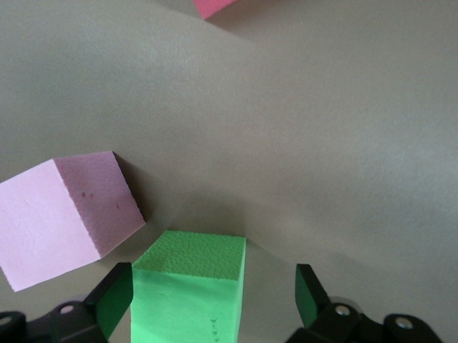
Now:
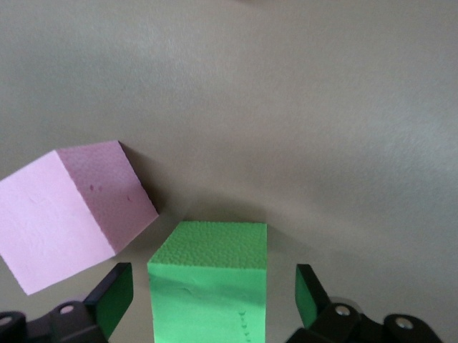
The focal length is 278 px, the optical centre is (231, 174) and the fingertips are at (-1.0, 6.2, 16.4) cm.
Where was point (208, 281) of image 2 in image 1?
[184, 288]
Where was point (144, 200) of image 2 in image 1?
[133, 208]
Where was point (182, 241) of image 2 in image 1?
[164, 250]
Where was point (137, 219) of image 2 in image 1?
[124, 226]
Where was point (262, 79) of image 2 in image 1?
[249, 104]
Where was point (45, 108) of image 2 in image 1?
[46, 116]
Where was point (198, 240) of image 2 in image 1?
[179, 249]
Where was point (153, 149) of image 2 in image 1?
[144, 161]
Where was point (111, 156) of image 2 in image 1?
[105, 166]
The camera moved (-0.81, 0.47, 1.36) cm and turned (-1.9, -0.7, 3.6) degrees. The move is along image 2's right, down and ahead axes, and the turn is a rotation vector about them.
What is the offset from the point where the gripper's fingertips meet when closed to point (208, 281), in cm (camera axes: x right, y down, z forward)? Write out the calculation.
Same point in image 1: (184, 288)
Lens distortion: small
With the camera's turn undone = (184, 288) rotated by (1.9, 0.7, -3.6) degrees = (195, 280)
Shift in x = 195 - 208 = -13 px
Pixels from centre = 195 - 231 = -36 px
Depth = (focal length * move right - pixels from centre * move ahead) / shift = (278 * (-0.81) - (-36) * 1.36) / (-13) = (-225.18 - (-48.96)) / (-13) = -176.22 / (-13) = 13.6 cm
Right of the camera = (x - centre x) * depth / focal length = (208 - 231) * 13.6 / 278 = -1.1 cm
Down from the camera = (y - centre y) * depth / focal length = (281 - 174) * 13.6 / 278 = 5.2 cm
From the fingertips = (right, down, depth) - fingertips = (-1.1, 5.2, 13.6) - (-1.0, 6.2, 16.4) = (-0.1, -1.0, -2.8) cm
Would closing now pinch that exact spot? maybe
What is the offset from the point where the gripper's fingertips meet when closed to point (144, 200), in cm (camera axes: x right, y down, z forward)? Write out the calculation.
Same point in image 1: (133, 208)
Lens distortion: small
With the camera's turn undone = (133, 208) rotated by (1.9, 0.7, -3.6) degrees = (139, 204)
Shift in x = 139 - 144 = -5 px, too small to triangulate
Estimated depth: about 18.7 cm
Right of the camera = (x - centre x) * depth / focal length = (144 - 231) * 18.7 / 278 = -5.9 cm
Down from the camera = (y - centre y) * depth / focal length = (200 - 174) * 18.7 / 278 = 1.7 cm
From the fingertips = (right, down, depth) - fingertips = (-5.9, 1.7, 18.7) - (-1.0, 6.2, 16.4) = (-4.9, -4.5, 2.3) cm
Would closing now pinch that exact spot? no
